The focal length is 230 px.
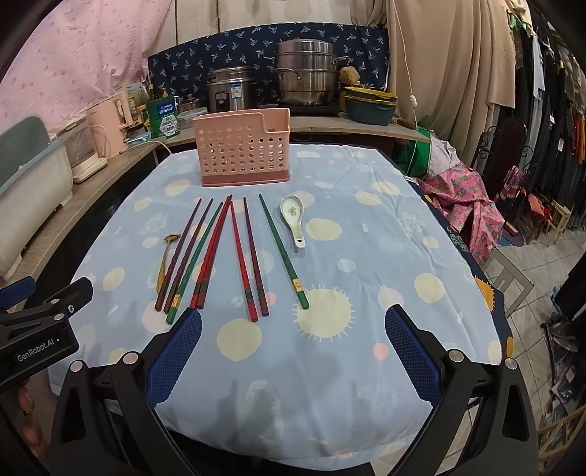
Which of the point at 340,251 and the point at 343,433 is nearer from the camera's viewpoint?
the point at 343,433

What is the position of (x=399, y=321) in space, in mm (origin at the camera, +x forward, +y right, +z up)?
(96, 50, -36)

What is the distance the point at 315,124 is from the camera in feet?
2.471

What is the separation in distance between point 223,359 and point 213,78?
1135mm

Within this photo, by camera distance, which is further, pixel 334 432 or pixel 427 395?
pixel 334 432

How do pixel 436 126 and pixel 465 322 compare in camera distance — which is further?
pixel 436 126

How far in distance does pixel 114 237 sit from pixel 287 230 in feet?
1.074

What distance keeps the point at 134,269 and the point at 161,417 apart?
0.212 meters

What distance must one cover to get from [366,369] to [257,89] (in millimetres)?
1400

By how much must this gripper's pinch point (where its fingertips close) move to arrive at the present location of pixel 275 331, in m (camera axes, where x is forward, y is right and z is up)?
(0.090, -0.020, -0.050)

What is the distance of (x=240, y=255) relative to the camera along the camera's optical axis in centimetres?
29.2

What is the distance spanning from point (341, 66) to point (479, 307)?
4.267ft

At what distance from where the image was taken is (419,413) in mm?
146

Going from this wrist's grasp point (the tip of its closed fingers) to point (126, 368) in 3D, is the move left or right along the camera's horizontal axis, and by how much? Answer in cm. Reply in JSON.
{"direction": "left", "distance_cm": 6.2}

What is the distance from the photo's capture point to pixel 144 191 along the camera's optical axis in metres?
0.431

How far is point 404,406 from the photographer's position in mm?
154

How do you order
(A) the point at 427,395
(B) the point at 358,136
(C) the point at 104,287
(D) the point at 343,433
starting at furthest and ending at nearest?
(B) the point at 358,136
(C) the point at 104,287
(D) the point at 343,433
(A) the point at 427,395

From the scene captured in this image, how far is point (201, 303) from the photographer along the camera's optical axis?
0.235 meters

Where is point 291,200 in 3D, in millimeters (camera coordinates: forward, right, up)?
(368, -5, 76)

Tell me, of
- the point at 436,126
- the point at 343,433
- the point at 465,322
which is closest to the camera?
the point at 343,433

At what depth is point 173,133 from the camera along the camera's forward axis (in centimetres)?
75.0

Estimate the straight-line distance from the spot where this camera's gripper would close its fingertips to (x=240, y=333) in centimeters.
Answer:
11.6

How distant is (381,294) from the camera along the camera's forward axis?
250 mm

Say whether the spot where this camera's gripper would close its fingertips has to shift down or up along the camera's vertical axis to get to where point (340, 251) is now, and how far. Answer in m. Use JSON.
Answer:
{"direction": "up", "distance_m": 0.029}

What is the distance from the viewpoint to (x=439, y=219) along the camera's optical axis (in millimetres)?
369

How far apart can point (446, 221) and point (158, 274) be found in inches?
19.81

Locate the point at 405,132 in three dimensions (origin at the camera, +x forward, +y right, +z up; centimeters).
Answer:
(76.6, 45.5, 46.7)
